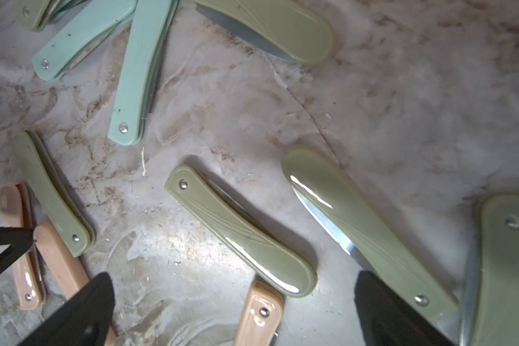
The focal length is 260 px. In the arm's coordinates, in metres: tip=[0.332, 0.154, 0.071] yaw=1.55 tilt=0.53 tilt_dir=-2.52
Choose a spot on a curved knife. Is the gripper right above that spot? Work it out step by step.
Curved knife: at (283, 269)
Where the gripper would land: (265, 236)
Error right in the image ≈ 0.009 m
Error up in the image ≈ -0.015 m
Image right, in the arm's axes = (cos(yaw), sin(yaw)) = (cos(1.55), sin(1.55)) = (0.021, 1.000)
Image up, in the arm's axes = (-sin(yaw), cos(yaw)) = (-1.000, 0.021)
Move = error right × image right + error up × image up = 0.009 × (0.021, 1.000) + (-0.015) × (-1.000, 0.021) = (0.015, 0.009) m
New position = tip + move = (0.332, 0.154) + (0.015, 0.009) = (0.347, 0.163) m
Length of the move = √(0.015² + 0.009²) = 0.017 m
Lined up (within 0.02 m)? 0.017 < 0.02, so yes
